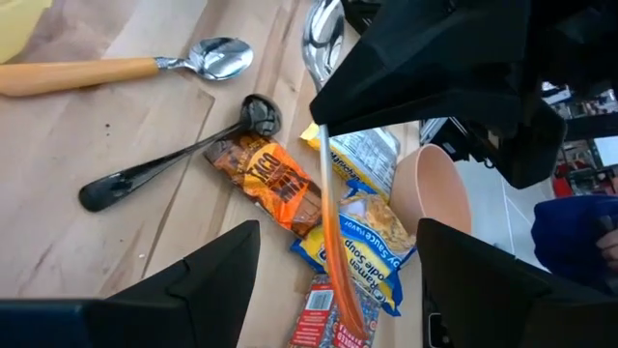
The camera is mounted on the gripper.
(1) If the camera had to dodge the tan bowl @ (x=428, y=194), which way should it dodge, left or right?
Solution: left
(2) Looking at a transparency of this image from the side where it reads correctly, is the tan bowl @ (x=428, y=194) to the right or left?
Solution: right
